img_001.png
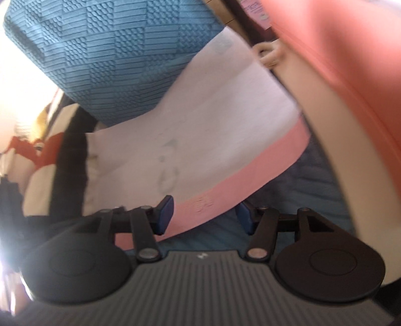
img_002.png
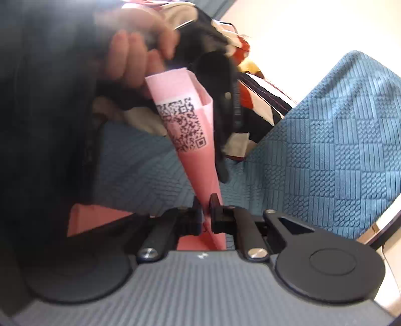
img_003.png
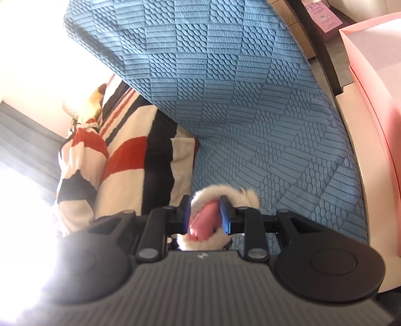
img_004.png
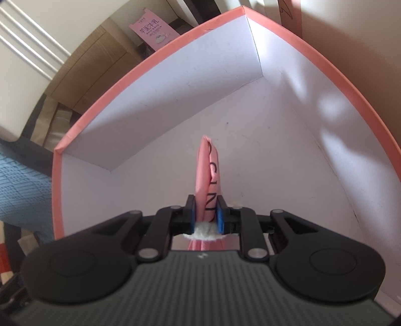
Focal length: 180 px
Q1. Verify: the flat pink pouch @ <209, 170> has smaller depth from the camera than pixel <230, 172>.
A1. Yes

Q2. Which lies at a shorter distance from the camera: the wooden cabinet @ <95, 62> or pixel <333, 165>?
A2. pixel <333, 165>

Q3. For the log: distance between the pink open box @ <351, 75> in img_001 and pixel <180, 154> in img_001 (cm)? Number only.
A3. 22.6

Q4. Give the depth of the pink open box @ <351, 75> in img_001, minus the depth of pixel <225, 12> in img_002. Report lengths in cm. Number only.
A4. -223.5

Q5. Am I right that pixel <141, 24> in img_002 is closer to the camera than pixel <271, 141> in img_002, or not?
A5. Yes

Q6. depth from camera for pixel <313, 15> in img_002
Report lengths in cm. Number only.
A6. 127.2

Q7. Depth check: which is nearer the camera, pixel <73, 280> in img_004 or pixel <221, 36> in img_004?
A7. pixel <73, 280> in img_004

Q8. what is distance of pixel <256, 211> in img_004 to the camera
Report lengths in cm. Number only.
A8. 19.6

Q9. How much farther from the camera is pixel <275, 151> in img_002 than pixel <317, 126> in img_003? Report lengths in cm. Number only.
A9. 15.0

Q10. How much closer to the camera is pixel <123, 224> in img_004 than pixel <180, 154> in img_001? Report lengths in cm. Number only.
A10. 18.4

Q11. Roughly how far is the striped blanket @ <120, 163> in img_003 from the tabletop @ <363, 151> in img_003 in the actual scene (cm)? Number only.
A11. 52.5

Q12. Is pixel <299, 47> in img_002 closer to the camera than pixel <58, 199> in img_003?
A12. No

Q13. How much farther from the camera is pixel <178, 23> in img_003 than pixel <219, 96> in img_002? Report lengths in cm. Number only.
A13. 9.1

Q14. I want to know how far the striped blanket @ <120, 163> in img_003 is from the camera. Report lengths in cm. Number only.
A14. 45.2

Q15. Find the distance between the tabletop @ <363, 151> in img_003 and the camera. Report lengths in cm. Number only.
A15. 21.5

